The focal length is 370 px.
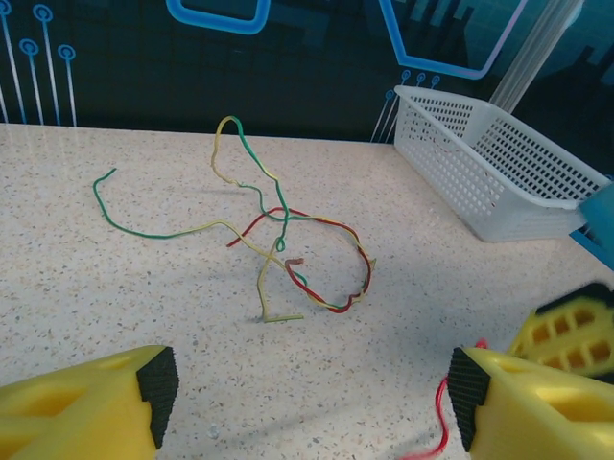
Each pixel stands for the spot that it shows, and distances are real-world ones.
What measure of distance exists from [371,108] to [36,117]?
518mm

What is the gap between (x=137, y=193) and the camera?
1.366 feet

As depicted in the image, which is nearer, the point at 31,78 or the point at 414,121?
the point at 31,78

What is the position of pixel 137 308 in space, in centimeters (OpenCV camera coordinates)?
(-14.0, 6.5, 30.8)

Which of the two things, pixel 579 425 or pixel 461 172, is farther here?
pixel 461 172

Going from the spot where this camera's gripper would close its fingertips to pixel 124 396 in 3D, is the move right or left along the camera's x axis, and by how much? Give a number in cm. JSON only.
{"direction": "left", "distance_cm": 3.6}

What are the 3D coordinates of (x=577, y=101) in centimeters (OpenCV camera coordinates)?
(49.2, -23.4, 67.3)

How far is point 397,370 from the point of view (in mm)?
332

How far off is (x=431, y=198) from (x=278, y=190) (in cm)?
25.8

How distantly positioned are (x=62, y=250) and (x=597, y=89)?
32.78 inches

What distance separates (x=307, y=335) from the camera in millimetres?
333

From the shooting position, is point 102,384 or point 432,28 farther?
point 432,28

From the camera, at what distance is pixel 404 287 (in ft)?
1.371

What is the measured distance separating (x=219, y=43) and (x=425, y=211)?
37.9 centimetres

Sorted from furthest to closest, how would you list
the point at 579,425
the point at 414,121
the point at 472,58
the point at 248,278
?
1. the point at 472,58
2. the point at 414,121
3. the point at 248,278
4. the point at 579,425

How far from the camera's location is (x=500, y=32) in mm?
682

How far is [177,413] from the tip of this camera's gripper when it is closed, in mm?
207

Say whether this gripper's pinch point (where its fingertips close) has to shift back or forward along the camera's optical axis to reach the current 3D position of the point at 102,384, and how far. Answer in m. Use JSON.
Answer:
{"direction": "back", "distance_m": 0.022}

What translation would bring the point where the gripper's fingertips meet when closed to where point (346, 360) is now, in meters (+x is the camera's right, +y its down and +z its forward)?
(0.033, 0.080, 0.232)

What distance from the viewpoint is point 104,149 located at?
0.459 metres

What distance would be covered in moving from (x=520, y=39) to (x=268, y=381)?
2.556ft

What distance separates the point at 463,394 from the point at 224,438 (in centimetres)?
21.5

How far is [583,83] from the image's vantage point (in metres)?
0.662

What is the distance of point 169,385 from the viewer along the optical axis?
0.298ft

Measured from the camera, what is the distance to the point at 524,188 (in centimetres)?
68.0

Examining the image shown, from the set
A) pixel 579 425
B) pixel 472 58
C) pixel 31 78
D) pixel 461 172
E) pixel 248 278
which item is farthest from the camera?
pixel 472 58

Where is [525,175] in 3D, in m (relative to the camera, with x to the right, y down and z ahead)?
(0.402, -0.099, 0.683)
